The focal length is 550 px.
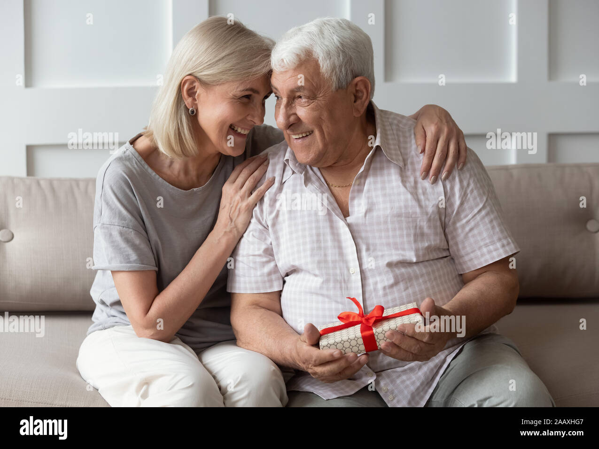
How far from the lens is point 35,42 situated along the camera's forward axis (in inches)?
86.1

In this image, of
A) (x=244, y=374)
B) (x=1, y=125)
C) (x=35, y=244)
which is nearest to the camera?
(x=244, y=374)

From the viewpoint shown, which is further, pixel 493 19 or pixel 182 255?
pixel 493 19

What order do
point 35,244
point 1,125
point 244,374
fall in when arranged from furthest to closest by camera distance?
1. point 1,125
2. point 35,244
3. point 244,374

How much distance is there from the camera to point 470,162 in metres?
1.45

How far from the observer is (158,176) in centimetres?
147

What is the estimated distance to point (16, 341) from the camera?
5.48ft

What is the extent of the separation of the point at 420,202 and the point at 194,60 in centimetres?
68

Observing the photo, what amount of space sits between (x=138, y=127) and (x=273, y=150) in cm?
86

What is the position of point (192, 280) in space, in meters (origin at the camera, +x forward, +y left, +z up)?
(1.40, 0.27, -0.14)

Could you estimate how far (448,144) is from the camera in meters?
1.43

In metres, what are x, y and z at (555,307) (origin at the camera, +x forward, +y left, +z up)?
(1.91, -0.89, -0.29)

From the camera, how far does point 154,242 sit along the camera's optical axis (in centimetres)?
145

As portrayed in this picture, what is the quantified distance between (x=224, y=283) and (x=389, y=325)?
558 millimetres

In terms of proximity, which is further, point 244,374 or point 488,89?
point 488,89

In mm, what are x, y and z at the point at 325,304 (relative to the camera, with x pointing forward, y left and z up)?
(1394, -67, -201)

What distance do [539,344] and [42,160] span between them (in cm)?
196

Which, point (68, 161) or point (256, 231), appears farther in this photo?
point (68, 161)

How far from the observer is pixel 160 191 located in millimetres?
1469

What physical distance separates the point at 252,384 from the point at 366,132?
2.41ft

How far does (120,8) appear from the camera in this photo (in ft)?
7.16

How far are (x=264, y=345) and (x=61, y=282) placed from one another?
2.80ft

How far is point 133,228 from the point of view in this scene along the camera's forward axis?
4.56 feet
